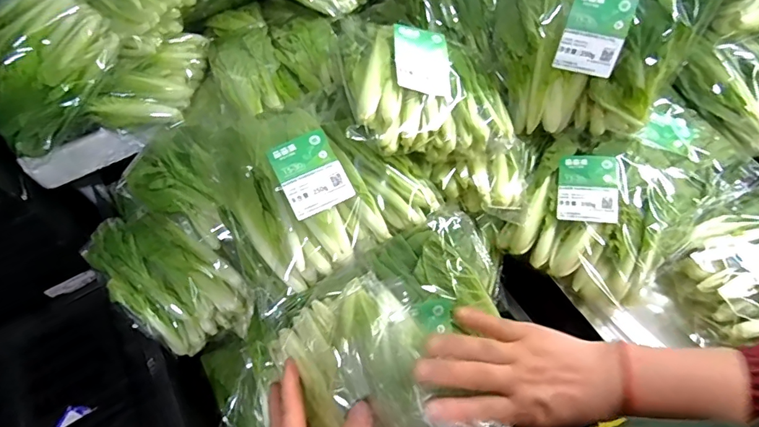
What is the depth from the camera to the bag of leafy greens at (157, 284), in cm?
55.0
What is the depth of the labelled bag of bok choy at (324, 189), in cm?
45.5
